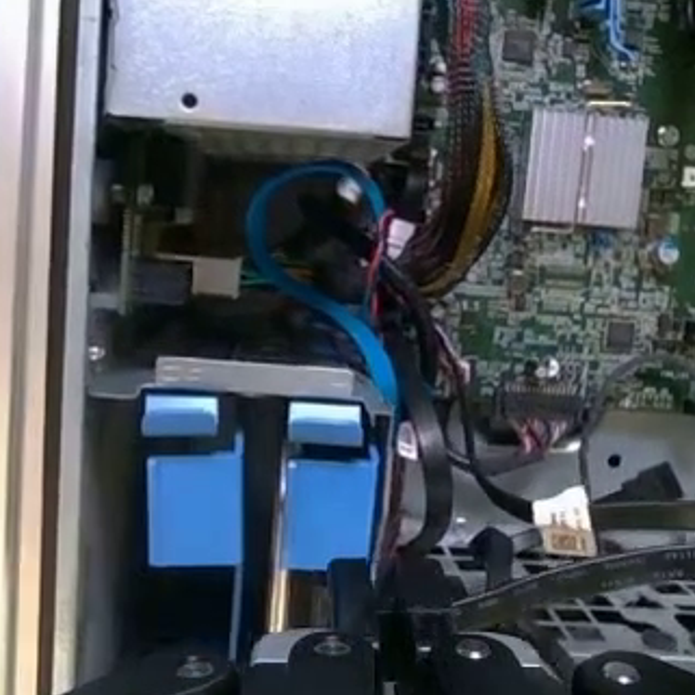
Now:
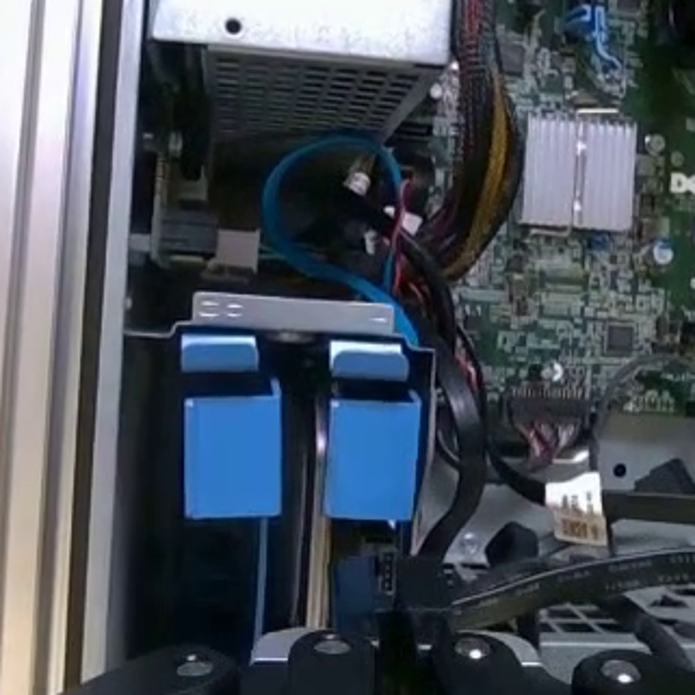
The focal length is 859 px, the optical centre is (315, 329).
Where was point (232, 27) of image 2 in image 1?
[189, 101]
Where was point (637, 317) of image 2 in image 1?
[639, 314]
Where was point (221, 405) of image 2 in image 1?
[184, 465]
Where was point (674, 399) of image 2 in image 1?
[672, 396]
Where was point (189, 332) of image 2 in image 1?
[153, 393]
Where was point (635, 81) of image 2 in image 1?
[652, 69]
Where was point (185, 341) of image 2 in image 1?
[148, 402]
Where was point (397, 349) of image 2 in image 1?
[355, 414]
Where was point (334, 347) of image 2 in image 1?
[293, 410]
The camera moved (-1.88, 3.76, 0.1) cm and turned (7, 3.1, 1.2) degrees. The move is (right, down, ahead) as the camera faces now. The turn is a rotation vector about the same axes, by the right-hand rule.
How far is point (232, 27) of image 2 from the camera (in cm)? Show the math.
Match in image 1: (189, 101)
Lens distortion: small
Corrected for the turn = (189, 101) rotated by (-7, -3.1, -1.2) degrees = (141, 212)
Shift in y = 212 - 27 = 185 px
Pixels from centre = 212 - 329 = -117 px
Depth = (focal length × move down - pixels from centre × move ahead) / shift = (859 × 3.76 - (-117) × 0.1) / 185 = (3229.84 - (-11.7)) / 185 = 3241.54 / 185 = 17.5 cm
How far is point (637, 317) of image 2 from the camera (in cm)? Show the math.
Match in image 1: (639, 314)
Lens distortion: small
Corrected for the turn = (639, 314) rotated by (-7, -3.1, -1.2) degrees = (589, 412)
Shift in y = 412 - 317 = 95 px
Pixels from centre = 412 - 329 = 83 px
Depth = (focal length × move down - pixels from centre × move ahead) / shift = (859 × 3.76 - 83 × 0.1) / 95 = (3229.84 - 8.3) / 95 = 3221.54 / 95 = 33.9 cm
